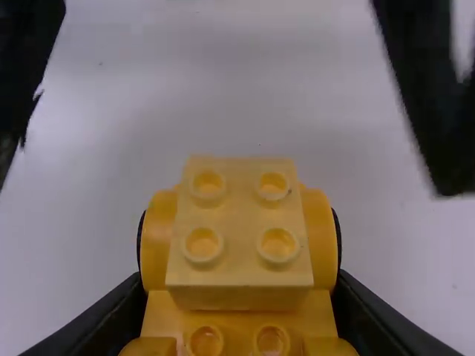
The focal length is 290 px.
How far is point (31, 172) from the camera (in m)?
0.144
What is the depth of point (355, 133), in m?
0.152
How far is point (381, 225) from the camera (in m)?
0.117
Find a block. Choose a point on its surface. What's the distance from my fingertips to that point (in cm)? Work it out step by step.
Where the fingertips would meet: pixel (240, 288), depth ≈ 9.5 cm
Block: pixel (240, 255), depth ≈ 6.5 cm
Ahead = object depth − fingertip depth = 6.5 − 9.5 = -3.0 cm
Right of the fingertips ≈ 0.0 cm
Down from the fingertips ≈ -1.8 cm
Distance = √(ahead² + right² + down²) = √((-3.0)² + 0.0² + (-1.8)²) = 3.5 cm
